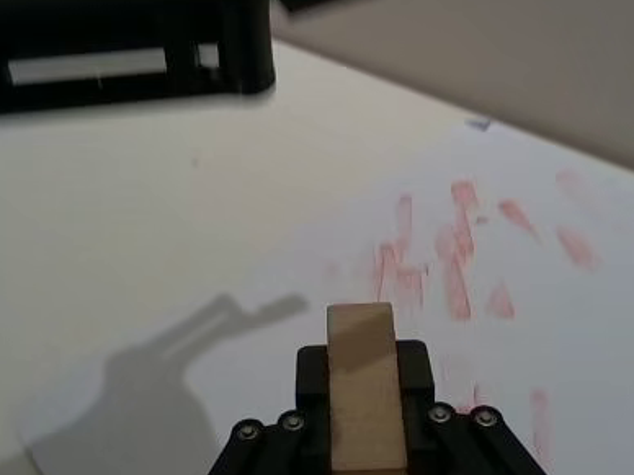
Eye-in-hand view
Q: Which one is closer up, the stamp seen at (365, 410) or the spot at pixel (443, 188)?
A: The stamp seen at (365, 410) is nearer.
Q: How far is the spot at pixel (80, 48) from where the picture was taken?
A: Maybe 9.5 cm.
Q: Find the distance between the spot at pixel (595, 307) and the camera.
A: Somewhere near 28.0 cm.
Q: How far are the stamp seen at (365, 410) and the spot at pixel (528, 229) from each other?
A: 19.3 cm or so.
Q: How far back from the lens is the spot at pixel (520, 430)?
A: It's 24.0 cm away.
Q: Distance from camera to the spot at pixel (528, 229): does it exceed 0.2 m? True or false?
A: True
